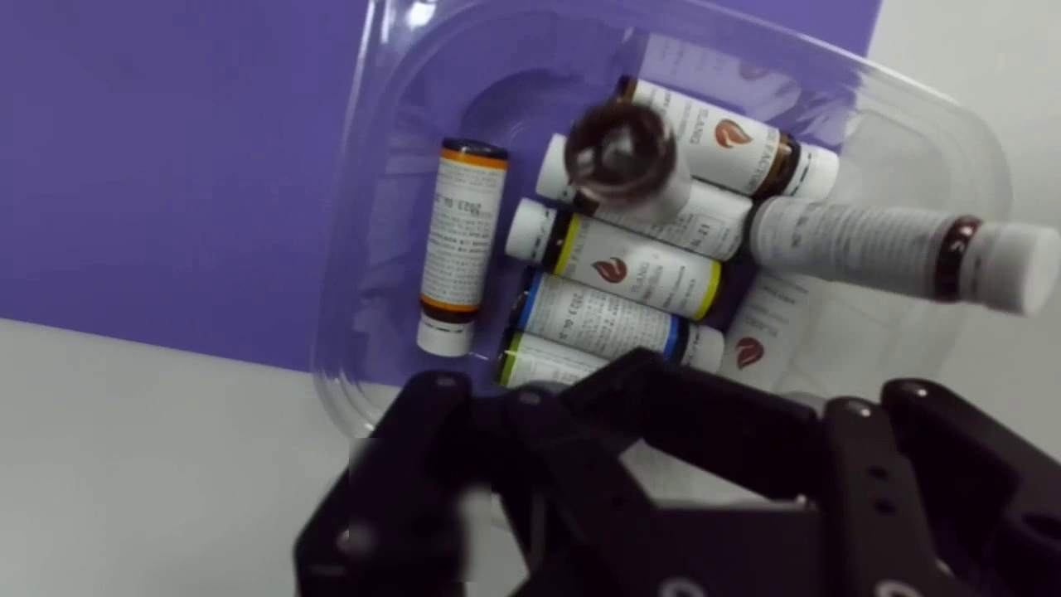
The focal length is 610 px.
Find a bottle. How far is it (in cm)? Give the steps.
Position in the image: (583, 249)
Opposite edges: (511, 225), (715, 294)
Apparent size = √((715 - 511)² + (294 - 225)²) = 215 px
Physical size ≈ 7.4 cm
Distance = focal length × physical size / apparent size = 610 × 7.4 / 215 = 21.0 cm
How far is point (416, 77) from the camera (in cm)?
22.7
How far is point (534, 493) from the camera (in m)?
0.110
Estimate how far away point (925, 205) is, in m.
0.231
